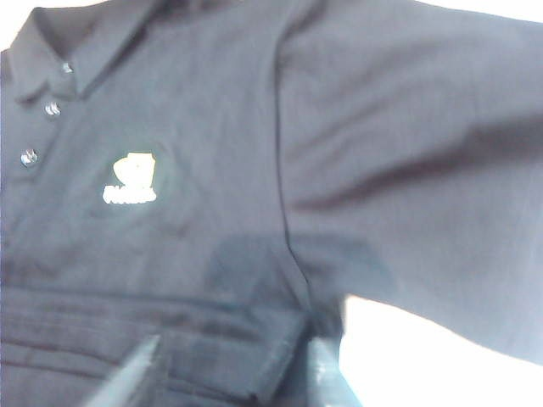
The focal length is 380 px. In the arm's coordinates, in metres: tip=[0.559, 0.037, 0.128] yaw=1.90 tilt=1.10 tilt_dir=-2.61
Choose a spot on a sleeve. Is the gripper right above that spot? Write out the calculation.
Sleeve: at (410, 118)
Where the gripper would land: (326, 383)
Error right in the image ≈ 0.052 m
Error up in the image ≈ 0.124 m
Image right, in the arm's axes = (cos(yaw), sin(yaw)) = (cos(1.90), sin(1.90)) = (-0.323, 0.946)
Image up, in the arm's axes = (-sin(yaw), cos(yaw)) = (-0.946, -0.323)
Move = error right * image right + error up * image up = 0.052 * (-0.323, 0.946) + 0.124 * (-0.946, -0.323) = (-0.134, 0.009) m
Goal = tip + move = (0.559, 0.037) + (-0.134, 0.009) = (0.425, 0.046) m
Distance to move = sqrt((-0.134)^2 + 0.009^2) = 0.134 m
Lined up (within 0.02 m)? 0.134 >= 0.02, so no
